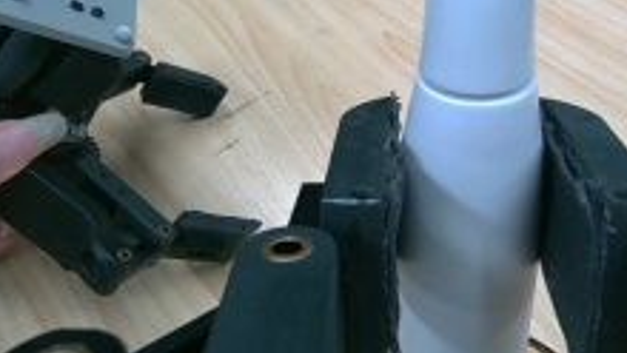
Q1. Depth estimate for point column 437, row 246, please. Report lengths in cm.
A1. approx. 9 cm

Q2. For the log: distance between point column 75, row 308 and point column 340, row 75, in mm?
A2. approx. 176 mm

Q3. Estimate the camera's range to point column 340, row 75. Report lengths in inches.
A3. approx. 14 in

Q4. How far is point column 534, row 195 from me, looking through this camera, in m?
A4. approx. 0.09 m

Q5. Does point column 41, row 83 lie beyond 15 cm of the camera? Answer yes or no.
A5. yes

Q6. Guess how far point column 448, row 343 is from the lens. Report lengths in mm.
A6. approx. 97 mm

